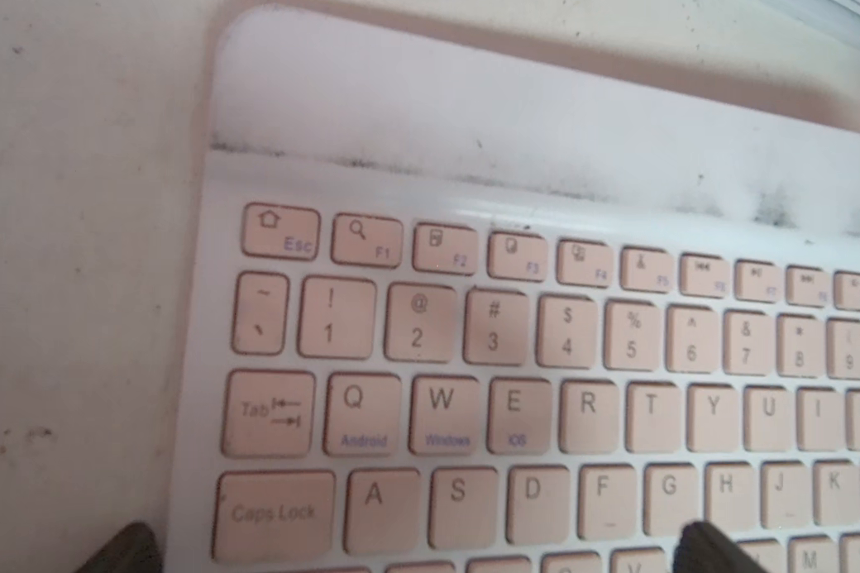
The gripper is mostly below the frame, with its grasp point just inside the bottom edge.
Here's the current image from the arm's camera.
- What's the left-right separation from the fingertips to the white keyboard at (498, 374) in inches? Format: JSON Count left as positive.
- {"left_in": -0.6}
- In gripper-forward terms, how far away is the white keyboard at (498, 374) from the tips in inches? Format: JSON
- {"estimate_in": 1.0}
